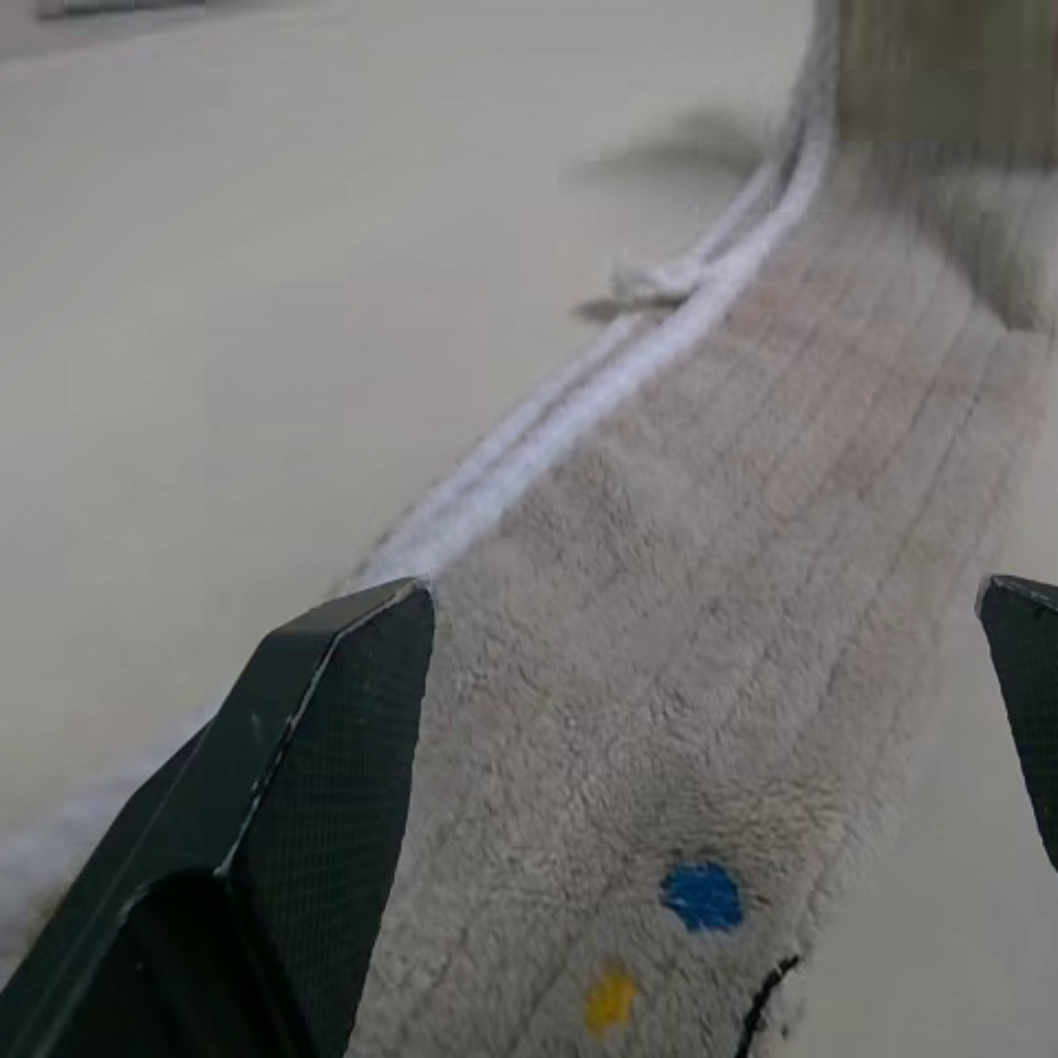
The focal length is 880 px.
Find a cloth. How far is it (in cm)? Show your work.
Position in the image: (704, 567)
Edges: (487, 440), (956, 608)
Span in the image = √((956 − 487)² + (608 − 440)²) = 498 px
Real span ≈ 10.5 cm
Distance = focal length × real span ÷ span in the image = 880 × 10.5 ÷ 498 = 18.6 cm
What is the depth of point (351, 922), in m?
0.072
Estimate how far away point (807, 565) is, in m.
0.176
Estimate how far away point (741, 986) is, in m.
0.116
